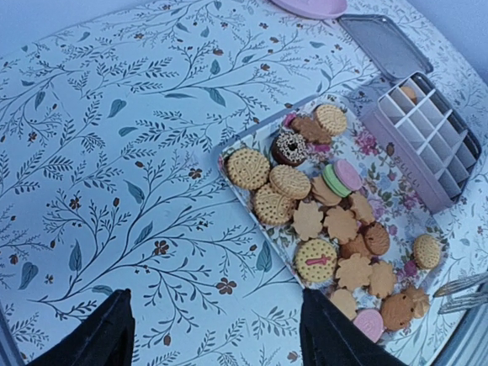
- the pale divided box seen at (x=421, y=143) less than 28 centimetres from the end effector fingertips
Answer yes or no.
- no
